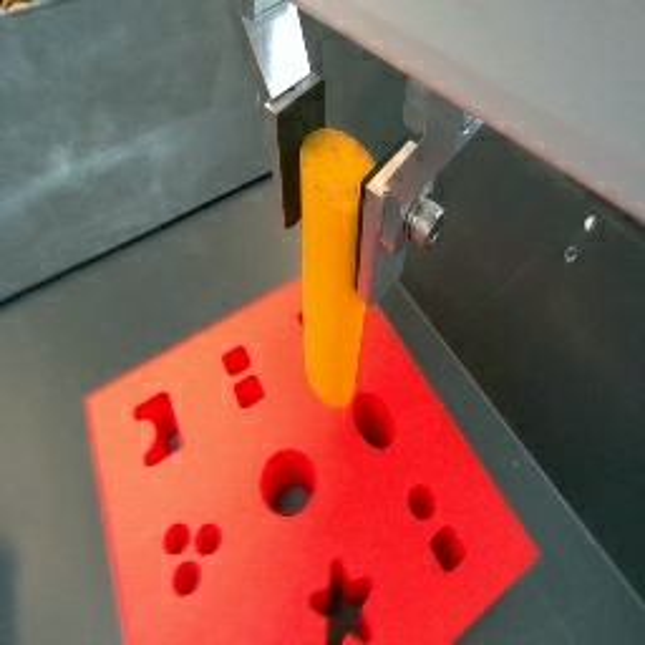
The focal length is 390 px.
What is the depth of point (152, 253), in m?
0.444
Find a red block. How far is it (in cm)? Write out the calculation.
Location: (263, 512)
Endpoints: (119, 600), (450, 419)
Size in pixels = √((450 - 119)² + (600 - 419)²) = 377 px
True size ≈ 23.0 cm
Distance from the camera = focal length · true size / size in pixels = 390 · 23.0 / 377 = 23.8 cm
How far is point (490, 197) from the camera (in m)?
0.314
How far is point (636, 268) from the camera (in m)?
0.240
